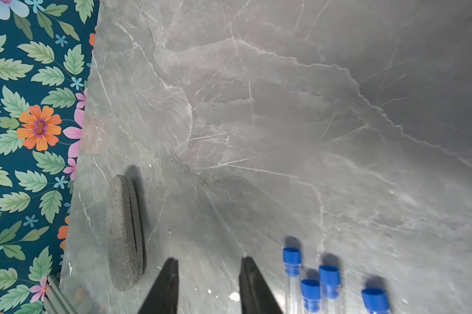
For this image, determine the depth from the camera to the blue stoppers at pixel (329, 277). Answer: 18.6 centimeters.
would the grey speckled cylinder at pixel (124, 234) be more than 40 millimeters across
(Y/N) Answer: Y.
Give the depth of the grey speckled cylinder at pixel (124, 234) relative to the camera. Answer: 34.0 centimeters.
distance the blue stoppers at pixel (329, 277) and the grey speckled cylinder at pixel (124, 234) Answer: 27.0 centimeters.
